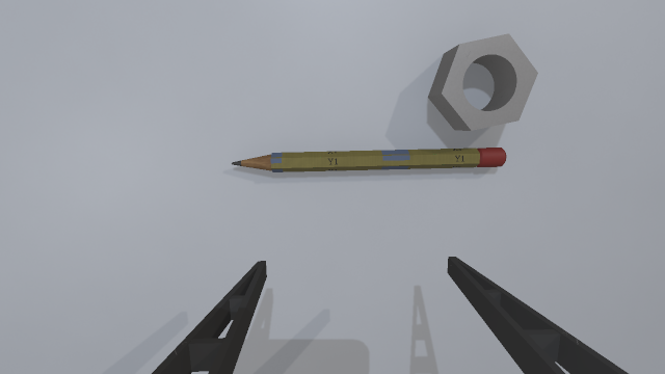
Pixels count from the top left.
Of point (11, 366) and point (31, 34), the one sitting further away is point (11, 366).
From the viewpoint of this photo, point (200, 61) is 140 mm away.
Along the camera's viewing axis, the nut seen at (503, 73) is 136 mm out.
The pencil seen at (377, 160) is at a depth of 142 mm.
